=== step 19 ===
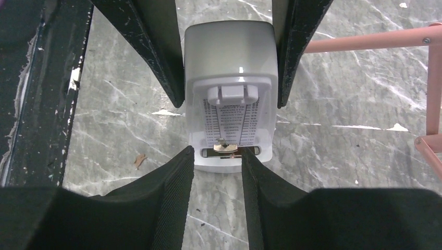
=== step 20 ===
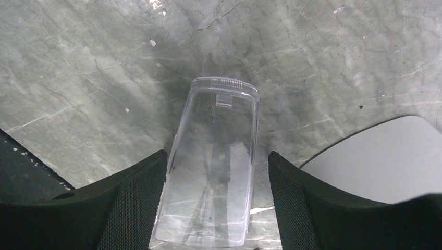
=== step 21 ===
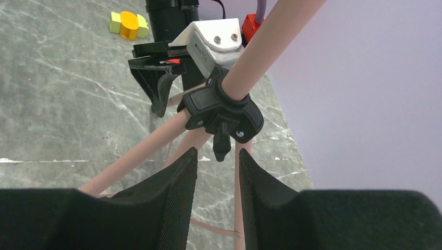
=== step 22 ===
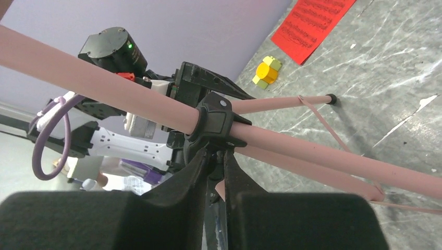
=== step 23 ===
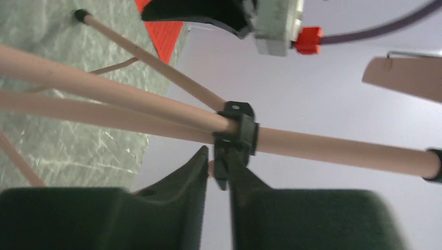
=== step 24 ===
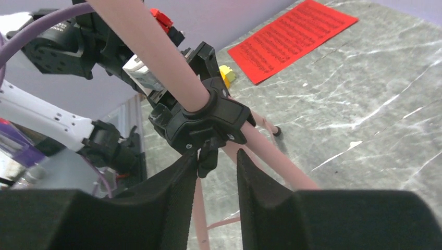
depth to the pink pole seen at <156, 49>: 124 mm
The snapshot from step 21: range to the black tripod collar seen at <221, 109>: 151 mm
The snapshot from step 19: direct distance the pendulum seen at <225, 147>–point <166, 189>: 82 mm
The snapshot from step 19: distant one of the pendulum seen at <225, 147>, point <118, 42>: point <118, 42>
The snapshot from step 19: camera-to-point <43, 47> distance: 296 mm
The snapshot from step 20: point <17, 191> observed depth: 169 mm
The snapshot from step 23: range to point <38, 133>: 302 mm
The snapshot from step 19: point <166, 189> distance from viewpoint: 84 mm
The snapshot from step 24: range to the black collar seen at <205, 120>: 142 mm
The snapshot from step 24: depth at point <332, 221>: 31 mm
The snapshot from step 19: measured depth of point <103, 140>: 282 mm
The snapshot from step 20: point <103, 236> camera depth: 70 mm
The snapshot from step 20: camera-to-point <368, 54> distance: 115 mm
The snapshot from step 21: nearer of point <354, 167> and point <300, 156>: point <354, 167>
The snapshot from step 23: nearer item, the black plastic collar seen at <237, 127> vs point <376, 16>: the black plastic collar seen at <237, 127>
